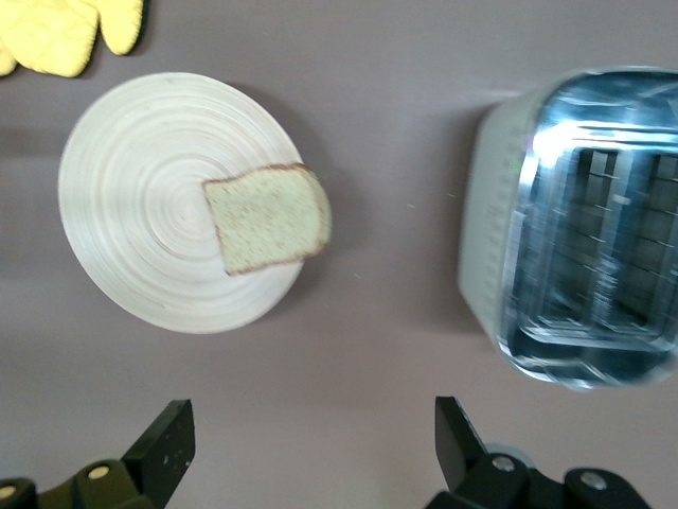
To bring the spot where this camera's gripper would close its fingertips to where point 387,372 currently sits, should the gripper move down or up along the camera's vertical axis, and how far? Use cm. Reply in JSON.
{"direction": "down", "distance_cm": 9.4}

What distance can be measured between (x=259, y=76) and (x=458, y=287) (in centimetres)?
34.5

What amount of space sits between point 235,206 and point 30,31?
0.296m

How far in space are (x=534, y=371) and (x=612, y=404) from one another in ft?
0.972

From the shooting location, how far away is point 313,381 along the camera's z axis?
552mm

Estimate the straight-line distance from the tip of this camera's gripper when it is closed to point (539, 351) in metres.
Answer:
0.242

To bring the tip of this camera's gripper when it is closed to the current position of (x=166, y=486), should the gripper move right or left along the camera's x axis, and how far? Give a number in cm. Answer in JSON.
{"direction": "left", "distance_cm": 4.3}

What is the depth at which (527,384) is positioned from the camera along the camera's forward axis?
1.756ft

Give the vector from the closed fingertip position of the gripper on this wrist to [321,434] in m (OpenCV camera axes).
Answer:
(-0.017, 0.189, 0.407)

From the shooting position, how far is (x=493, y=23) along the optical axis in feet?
1.429

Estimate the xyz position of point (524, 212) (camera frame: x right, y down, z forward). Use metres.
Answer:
(0.140, -0.033, 0.312)

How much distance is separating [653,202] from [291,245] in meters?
0.331

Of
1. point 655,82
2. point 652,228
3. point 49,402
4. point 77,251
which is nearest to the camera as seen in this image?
point 655,82

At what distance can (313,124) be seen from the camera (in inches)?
18.69

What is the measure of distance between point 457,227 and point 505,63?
18.7 cm

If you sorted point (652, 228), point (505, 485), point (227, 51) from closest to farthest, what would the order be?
point (505, 485)
point (652, 228)
point (227, 51)

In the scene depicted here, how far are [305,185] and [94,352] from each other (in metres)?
0.388

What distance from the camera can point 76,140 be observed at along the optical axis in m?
0.468

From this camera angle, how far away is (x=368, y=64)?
0.454 meters

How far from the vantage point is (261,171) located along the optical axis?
45.0 centimetres

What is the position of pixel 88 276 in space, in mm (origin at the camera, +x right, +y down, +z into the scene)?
(-335, 26, 538)

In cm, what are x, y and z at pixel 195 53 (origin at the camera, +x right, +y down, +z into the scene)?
(-16.8, -23.2, 46.6)

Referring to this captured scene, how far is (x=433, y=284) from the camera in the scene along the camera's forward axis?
0.510m

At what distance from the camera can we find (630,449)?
1.802 feet

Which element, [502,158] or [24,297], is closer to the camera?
[502,158]

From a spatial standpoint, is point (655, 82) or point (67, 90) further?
point (67, 90)

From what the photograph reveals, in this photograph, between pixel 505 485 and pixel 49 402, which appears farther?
pixel 49 402
